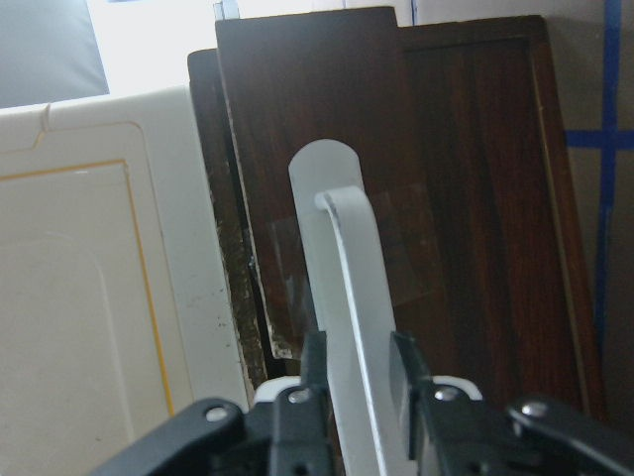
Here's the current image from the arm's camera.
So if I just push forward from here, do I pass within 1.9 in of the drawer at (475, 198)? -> no
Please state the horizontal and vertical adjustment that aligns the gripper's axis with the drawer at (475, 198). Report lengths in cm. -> right: 7.1 cm, up: 3.8 cm
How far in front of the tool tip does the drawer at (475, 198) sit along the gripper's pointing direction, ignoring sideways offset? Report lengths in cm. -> 11.4 cm
